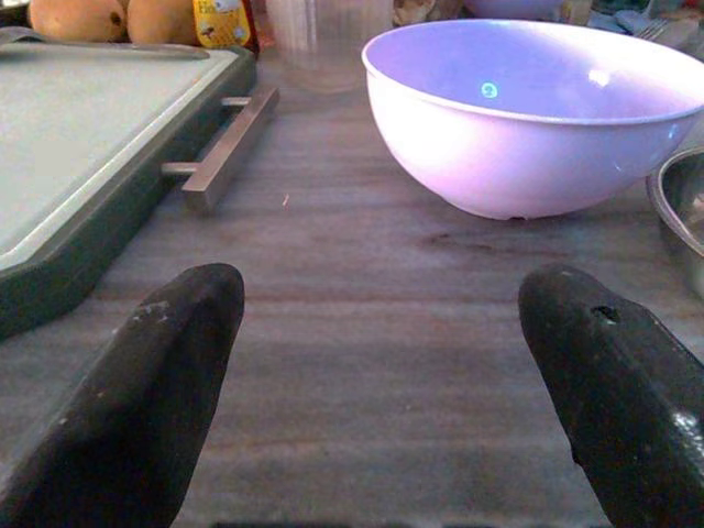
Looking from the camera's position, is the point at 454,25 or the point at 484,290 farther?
the point at 454,25

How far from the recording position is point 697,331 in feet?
0.509

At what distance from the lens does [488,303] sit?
165 millimetres

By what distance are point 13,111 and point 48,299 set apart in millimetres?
165

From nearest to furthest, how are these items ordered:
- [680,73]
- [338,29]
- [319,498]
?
[319,498] < [680,73] < [338,29]

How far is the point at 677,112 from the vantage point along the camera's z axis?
0.454 feet

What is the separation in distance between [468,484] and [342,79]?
0.296 metres

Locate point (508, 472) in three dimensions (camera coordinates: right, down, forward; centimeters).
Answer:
(4.1, 5.6, 11.9)

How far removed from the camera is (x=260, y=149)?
257 millimetres

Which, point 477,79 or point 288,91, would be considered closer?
point 477,79

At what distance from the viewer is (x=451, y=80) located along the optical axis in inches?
9.65

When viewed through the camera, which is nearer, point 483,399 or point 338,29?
point 483,399

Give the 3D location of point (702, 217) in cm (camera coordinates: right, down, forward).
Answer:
(15.5, -2.1, 19.5)

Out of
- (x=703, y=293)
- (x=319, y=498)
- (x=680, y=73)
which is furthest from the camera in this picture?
(x=680, y=73)

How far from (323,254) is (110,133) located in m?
0.139

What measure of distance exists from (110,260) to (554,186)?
175 millimetres

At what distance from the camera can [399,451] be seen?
4.83 inches

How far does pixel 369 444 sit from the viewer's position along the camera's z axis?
124mm

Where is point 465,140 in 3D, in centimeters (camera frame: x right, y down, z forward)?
(3.8, -4.3, 15.2)

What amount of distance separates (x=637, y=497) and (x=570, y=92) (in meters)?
0.211

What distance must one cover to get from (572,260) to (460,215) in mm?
52

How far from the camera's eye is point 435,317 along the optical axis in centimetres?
15.9

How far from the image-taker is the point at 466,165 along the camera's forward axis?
0.161 meters
